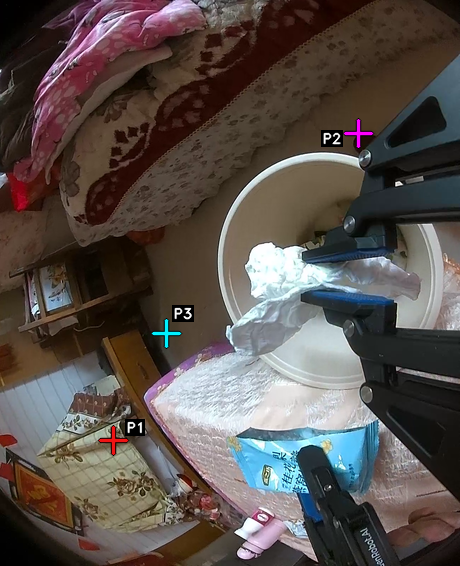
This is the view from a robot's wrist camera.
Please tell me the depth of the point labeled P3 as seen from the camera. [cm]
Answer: 130.5
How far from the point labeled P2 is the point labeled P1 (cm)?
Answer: 185.4
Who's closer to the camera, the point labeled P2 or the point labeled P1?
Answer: point labeled P2
